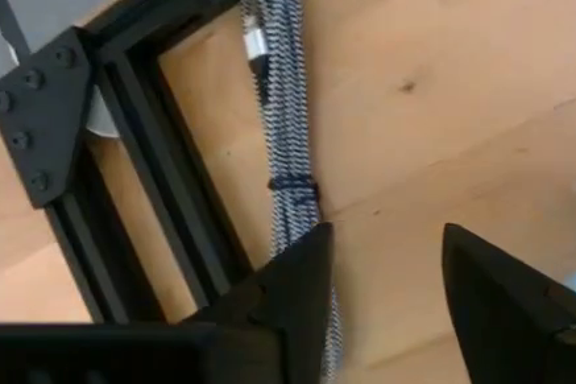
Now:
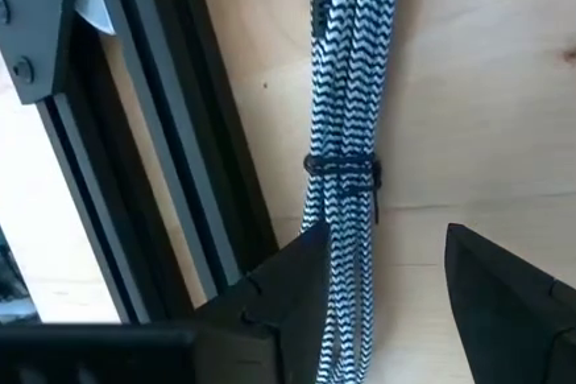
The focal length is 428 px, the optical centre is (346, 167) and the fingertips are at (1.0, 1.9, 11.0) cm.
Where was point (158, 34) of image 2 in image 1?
[155, 129]
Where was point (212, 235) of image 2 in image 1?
[206, 265]
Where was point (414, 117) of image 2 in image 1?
[330, 146]
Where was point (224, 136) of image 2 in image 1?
[204, 193]
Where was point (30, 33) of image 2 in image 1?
[48, 152]
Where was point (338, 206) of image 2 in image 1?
[295, 210]
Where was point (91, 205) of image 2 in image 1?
[92, 277]
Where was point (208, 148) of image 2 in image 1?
[198, 201]
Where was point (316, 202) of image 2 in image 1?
[280, 210]
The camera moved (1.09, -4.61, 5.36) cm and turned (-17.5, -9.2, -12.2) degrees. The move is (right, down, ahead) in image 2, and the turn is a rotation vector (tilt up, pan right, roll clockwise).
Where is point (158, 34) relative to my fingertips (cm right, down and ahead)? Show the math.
Match in image 1: (155, 129)
Lens distortion: small
Corrected for the turn = (155, 129) rotated by (17.5, 9.2, 12.2) degrees = (246, -39)
Shift in x = 246 − 158 = 88 px
Pixels from centre = 246 − 346 = -100 px
Depth = (focal length × move right − pixels from centre × move ahead) ÷ shift = (428 × 1.09 − (-100) × 5.36) ÷ 88 = (466.52 − (-536)) ÷ 88 = 1002.52 ÷ 88 = 11.4 cm
Right of the camera = (x − centre x) × depth ÷ focal length = (158 − 346) × 11.4 ÷ 428 = -5.0 cm
Down from the camera = (y − centre y) × depth ÷ focal length = (34 − 167) × 11.4 ÷ 428 = -3.5 cm
Offset = (right, down, depth) − fingertips = (-5.0, -3.5, 11.4) − (1.0, 1.9, 11.0) = (-6.0, -5.4, 0.4) cm
Between the fingers? no
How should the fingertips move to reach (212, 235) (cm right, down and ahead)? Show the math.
Match in image 1: (206, 265)
Lens distortion: small
Corrected for the turn = (206, 265) rotated by (17.5, 9.2, 12.2) degrees = (277, 109)
Shift in y = 109 − 235 = -126 px
Pixels from centre = 109 − 167 = -58 px
Depth = (focal length × move down − pixels from centre × move ahead) ÷ shift = (428 × (-4.61) − (-58) × 5.36) ÷ (-126) = (-1973.08 − (-310.88)) ÷ (-126) = -1662.2 ÷ (-126) = 13.2 cm
Right of the camera = (x − centre x) × depth ÷ focal length = (212 − 346) × 13.2 ÷ 428 = -4.1 cm
Down from the camera = (y − centre y) × depth ÷ focal length = (235 − 167) × 13.2 ÷ 428 = 2.1 cm
Offset = (right, down, depth) − fingertips = (-4.1, 2.1, 13.2) − (1.0, 1.9, 11.0) = (-5.1, 0.2, 2.2) cm
Between the fingers? no
